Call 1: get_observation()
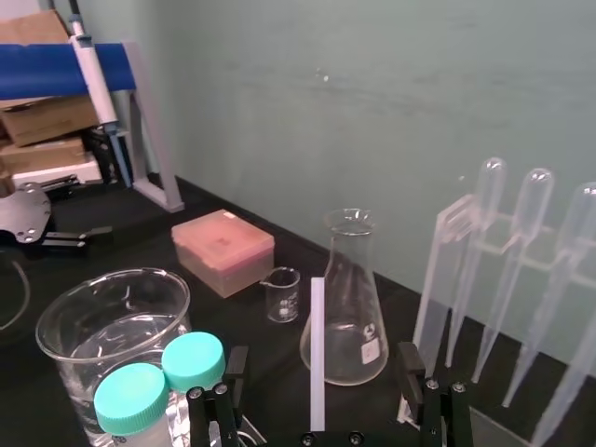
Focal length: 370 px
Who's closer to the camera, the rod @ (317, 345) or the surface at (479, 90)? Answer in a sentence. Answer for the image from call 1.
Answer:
I'd say the rod @ (317, 345).
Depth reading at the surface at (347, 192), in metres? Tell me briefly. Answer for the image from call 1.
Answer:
0.834 meters.
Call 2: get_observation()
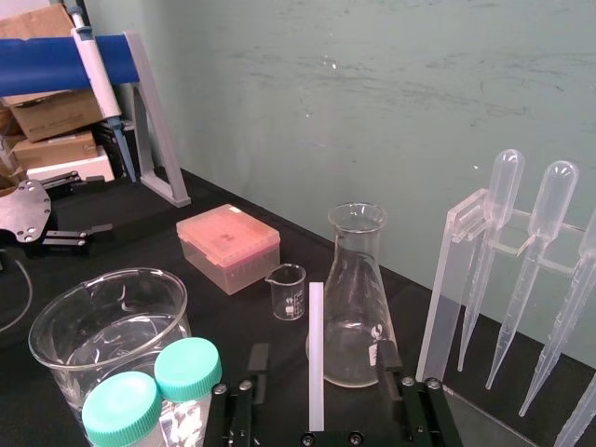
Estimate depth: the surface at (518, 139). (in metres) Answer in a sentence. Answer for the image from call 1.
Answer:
It's roughly 0.546 meters from the lens.
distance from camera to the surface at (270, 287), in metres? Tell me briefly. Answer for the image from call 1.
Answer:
Estimated at 0.383 meters.
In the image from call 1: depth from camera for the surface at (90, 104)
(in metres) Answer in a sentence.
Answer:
The surface at (90, 104) sits about 1.610 meters away.
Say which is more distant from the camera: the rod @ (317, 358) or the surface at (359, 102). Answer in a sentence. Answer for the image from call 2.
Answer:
The surface at (359, 102) is farther.
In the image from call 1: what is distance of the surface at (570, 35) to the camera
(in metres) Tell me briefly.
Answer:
Close to 0.463 meters.
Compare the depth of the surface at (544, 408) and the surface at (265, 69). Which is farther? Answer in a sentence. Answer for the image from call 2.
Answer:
The surface at (265, 69) is deeper.
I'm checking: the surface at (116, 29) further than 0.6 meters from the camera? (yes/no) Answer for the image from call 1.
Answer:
yes
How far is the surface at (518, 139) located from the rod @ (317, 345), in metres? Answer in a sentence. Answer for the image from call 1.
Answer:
The distance is about 0.522 meters.
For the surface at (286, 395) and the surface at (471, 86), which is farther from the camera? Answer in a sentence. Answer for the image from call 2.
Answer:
That's the surface at (471, 86).
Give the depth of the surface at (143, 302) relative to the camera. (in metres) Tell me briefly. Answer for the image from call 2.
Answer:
Roughly 0.284 meters from the viewpoint.
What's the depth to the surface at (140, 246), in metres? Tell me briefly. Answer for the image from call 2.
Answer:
0.533 meters.
